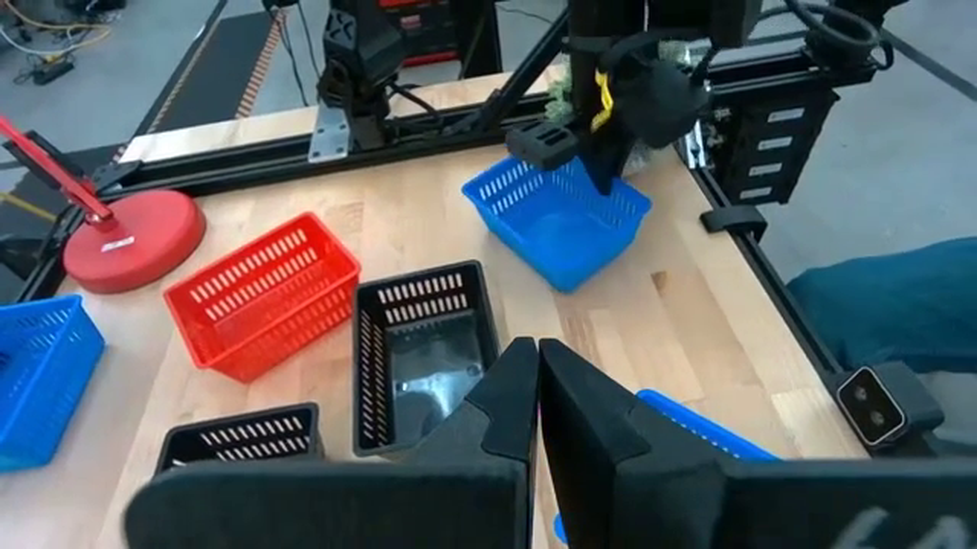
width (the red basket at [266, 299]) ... 150 millimetres.
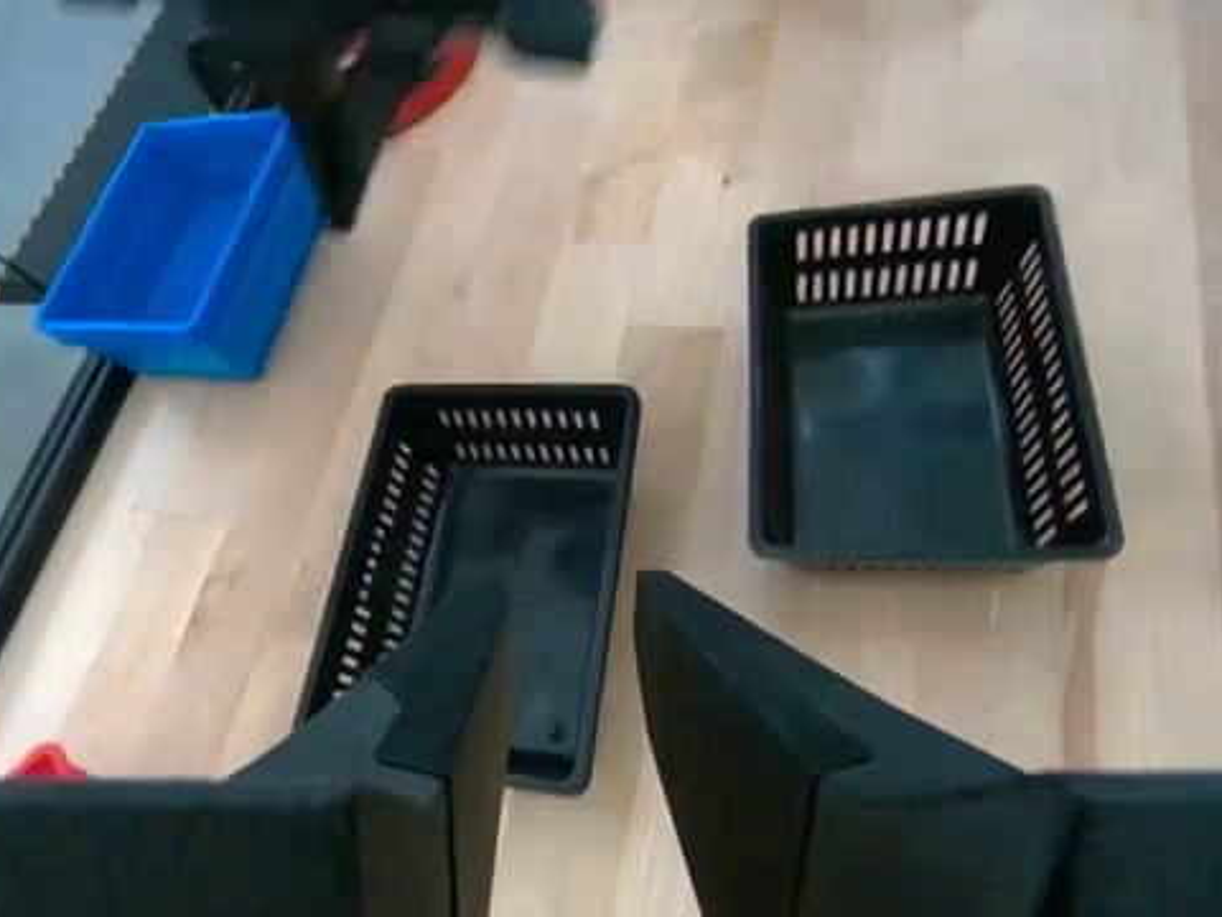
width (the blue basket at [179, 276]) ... 125 millimetres.
